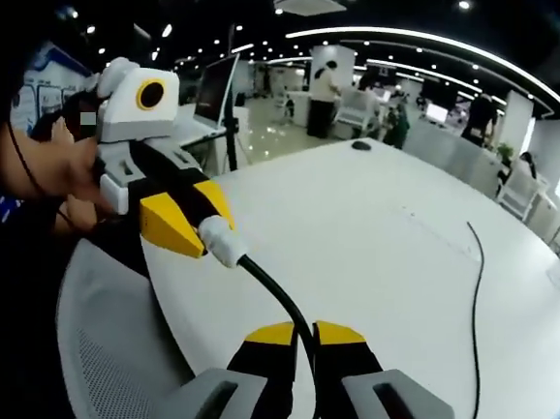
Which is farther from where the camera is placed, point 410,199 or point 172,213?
point 410,199

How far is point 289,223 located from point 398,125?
235.3cm

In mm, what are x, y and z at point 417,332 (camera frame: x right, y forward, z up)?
(214, 228, -194)

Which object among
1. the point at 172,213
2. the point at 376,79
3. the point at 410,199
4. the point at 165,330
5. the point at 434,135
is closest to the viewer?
the point at 172,213

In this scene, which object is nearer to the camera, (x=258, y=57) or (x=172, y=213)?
(x=172, y=213)

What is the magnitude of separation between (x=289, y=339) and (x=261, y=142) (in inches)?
134.09

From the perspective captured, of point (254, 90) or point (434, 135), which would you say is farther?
point (254, 90)

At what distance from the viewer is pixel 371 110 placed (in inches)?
96.80

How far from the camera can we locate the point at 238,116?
6.176 ft

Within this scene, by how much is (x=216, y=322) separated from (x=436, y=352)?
1.153 feet

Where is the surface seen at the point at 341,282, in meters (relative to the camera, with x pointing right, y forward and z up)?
(0.104, 0.324, -0.124)

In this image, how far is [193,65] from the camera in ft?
13.51

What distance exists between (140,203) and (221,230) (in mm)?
59

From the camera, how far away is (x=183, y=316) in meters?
0.27

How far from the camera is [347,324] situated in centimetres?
25.9

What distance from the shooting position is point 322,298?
30.1 cm

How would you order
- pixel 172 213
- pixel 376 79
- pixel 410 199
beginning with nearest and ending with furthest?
1. pixel 172 213
2. pixel 410 199
3. pixel 376 79

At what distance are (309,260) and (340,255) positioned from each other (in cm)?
6.3

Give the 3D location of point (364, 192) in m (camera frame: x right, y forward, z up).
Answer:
(0.250, 0.572, 0.054)

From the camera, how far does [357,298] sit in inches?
11.66

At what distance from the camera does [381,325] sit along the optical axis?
0.25 m

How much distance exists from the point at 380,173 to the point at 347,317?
58.1 centimetres

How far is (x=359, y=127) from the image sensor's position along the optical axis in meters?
2.56
